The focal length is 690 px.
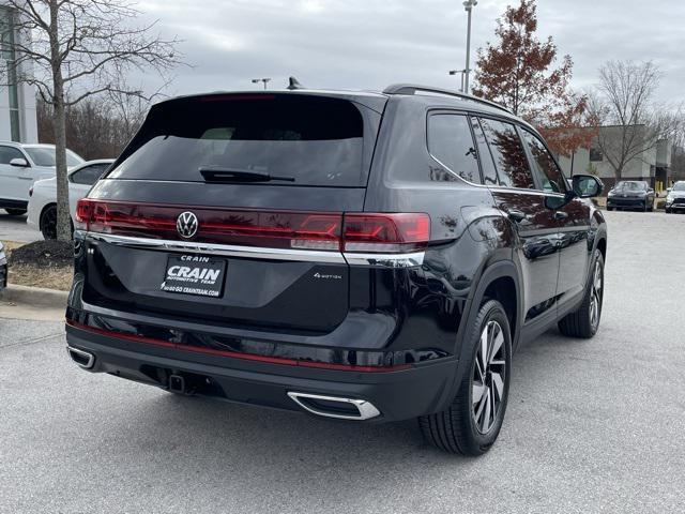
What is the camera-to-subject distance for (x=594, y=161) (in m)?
59.8

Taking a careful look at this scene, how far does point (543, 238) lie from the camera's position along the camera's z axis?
4.27 metres

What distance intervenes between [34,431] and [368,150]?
244 centimetres

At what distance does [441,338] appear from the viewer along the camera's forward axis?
9.58 feet

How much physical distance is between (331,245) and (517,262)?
1.43m

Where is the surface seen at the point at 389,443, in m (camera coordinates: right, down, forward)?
(0.25, 0.99, 3.64)

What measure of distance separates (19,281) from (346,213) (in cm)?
584

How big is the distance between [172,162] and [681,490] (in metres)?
2.80

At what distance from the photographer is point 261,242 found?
281 centimetres

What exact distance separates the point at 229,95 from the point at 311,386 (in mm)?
1436

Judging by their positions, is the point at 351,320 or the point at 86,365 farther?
the point at 86,365

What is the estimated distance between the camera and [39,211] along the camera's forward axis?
10.8 m

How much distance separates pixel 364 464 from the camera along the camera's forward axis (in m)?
3.40

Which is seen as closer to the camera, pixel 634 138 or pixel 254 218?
pixel 254 218

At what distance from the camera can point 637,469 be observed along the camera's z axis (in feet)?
11.0

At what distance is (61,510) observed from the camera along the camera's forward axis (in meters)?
2.91

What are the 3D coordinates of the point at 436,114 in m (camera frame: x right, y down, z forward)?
(0.46, -0.70, 3.38)

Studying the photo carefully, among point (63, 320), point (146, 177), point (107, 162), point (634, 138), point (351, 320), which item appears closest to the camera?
point (351, 320)

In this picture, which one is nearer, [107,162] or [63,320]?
[63,320]

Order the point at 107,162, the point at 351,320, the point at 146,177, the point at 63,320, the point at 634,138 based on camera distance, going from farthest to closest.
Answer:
the point at 634,138, the point at 107,162, the point at 63,320, the point at 146,177, the point at 351,320

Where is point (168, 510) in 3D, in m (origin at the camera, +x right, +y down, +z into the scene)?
(-0.74, 1.08, 2.91)

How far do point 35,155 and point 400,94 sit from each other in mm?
13357

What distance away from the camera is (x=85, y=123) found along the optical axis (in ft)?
119
